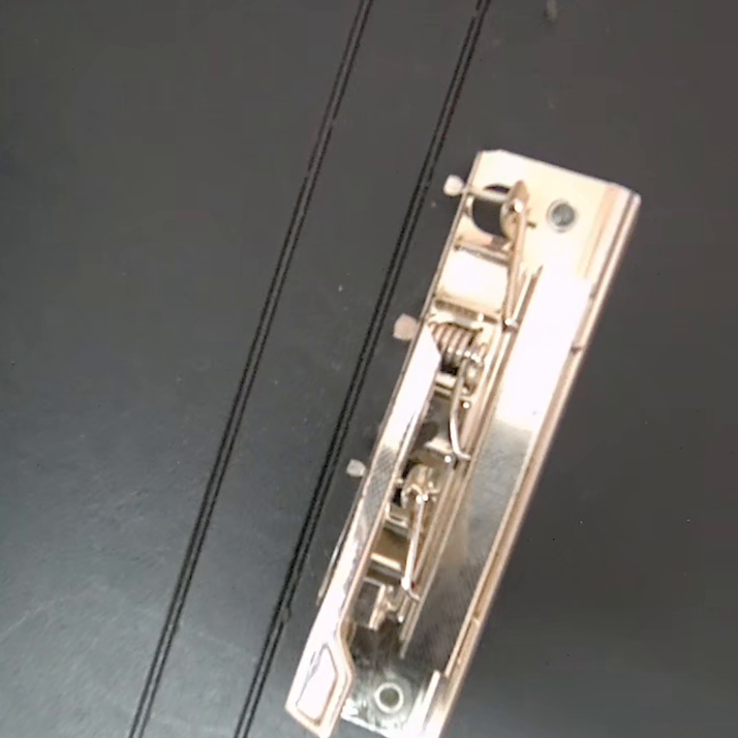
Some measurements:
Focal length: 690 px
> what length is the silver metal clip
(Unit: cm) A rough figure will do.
10
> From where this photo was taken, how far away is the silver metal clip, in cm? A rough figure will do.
12
